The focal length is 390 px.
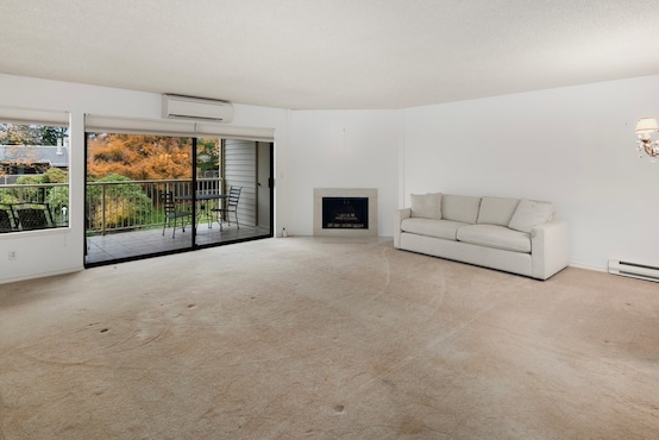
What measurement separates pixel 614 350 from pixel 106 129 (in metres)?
6.22

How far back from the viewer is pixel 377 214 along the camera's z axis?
7.72 m

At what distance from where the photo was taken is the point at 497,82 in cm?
518

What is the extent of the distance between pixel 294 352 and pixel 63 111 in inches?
176

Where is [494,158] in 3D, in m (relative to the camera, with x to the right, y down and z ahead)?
(2.67, -0.99, 6.38)

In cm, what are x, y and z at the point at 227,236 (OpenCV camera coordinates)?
(-205, 33, 793)

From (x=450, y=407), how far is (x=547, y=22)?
9.38 ft

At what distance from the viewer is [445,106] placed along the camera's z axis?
22.8 feet

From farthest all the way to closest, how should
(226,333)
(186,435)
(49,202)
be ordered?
(49,202) > (226,333) > (186,435)

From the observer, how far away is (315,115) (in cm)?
771

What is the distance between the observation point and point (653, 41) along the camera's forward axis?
11.2 ft

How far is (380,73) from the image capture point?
183 inches

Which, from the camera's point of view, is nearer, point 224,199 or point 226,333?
point 226,333

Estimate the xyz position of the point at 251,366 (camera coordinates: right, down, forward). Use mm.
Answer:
(-538, 1014, 2706)

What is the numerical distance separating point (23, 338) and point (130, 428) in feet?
5.85

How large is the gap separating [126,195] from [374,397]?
697 centimetres

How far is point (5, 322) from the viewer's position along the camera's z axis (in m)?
3.45

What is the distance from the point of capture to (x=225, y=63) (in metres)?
4.21

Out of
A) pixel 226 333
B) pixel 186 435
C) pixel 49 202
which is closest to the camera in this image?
pixel 186 435

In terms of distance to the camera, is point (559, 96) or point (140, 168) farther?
point (140, 168)

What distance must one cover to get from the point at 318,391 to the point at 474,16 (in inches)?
111

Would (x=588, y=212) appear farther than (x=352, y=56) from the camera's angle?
Yes

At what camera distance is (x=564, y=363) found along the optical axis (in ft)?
9.10
